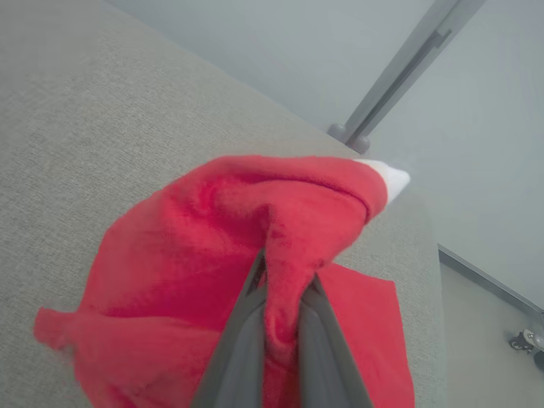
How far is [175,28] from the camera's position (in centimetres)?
68.6

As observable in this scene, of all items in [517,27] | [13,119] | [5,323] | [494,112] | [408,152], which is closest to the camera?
[5,323]

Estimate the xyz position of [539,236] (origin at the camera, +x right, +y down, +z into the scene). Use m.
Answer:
(0.752, 0.088, 0.740)

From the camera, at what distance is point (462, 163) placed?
0.683 m

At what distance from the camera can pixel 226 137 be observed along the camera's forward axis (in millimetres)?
320

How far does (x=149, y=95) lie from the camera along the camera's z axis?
0.307 m

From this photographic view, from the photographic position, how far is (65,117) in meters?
0.250

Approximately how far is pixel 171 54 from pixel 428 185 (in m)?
0.691

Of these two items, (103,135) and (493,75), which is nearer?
(103,135)

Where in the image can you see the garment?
(188,261)

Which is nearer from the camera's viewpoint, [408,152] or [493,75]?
[493,75]

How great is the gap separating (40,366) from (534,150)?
0.881m

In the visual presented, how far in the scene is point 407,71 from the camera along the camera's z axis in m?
0.592

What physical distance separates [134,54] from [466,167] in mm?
736

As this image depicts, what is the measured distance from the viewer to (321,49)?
61.9 cm

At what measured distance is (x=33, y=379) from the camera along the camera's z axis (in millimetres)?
157

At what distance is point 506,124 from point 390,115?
242 millimetres

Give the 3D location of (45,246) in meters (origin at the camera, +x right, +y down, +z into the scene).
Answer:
(-0.157, 0.029, 0.192)
